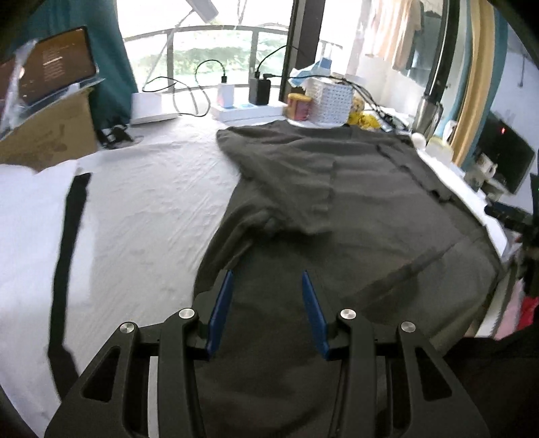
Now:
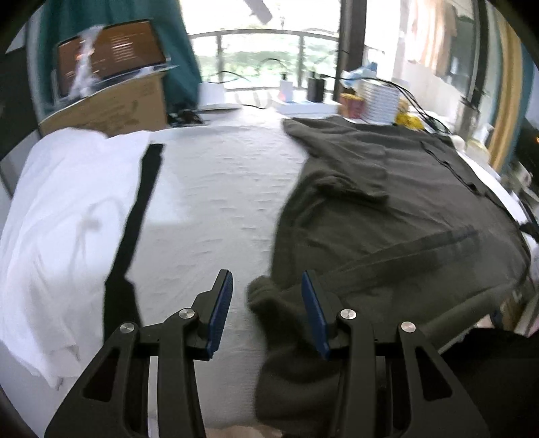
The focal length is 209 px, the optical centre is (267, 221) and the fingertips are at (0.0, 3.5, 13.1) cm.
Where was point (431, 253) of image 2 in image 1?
[384, 300]
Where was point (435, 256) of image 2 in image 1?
[388, 303]
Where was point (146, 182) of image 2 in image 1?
[70, 228]
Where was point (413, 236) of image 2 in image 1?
[363, 280]
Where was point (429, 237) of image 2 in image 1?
[382, 280]
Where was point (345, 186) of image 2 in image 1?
[278, 223]
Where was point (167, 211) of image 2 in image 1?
[90, 266]
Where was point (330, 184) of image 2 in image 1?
[260, 224]
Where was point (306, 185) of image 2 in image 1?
[230, 226]
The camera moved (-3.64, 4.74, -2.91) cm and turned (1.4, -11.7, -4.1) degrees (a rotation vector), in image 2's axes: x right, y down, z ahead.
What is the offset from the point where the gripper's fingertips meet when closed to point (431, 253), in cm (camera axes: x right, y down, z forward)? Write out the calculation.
In image 1: (384, 300)
Lens distortion: too large to triangulate
Depth by eye ≈ 15.4 cm
Right of the camera ≈ 15.9 cm
Down from the camera ≈ 3.2 cm
Offset = (right, down, depth) − fingertips = (15.9, 3.2, 15.4) − (0.0, 3.5, 13.1) = (15.9, -0.3, 2.3) cm
Would the fingertips close on that exact spot? no
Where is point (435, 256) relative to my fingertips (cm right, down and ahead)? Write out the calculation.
In image 1: (388, 303)
Lens distortion: too large to triangulate
Depth by eye ≈ 15.4 cm
Right of the camera ≈ 16.6 cm
Down from the camera ≈ 3.5 cm
Offset = (right, down, depth) − fingertips = (16.6, 3.5, 15.4) − (0.0, 3.5, 13.1) = (16.6, 0.0, 2.3) cm
Would the fingertips close on that exact spot? no
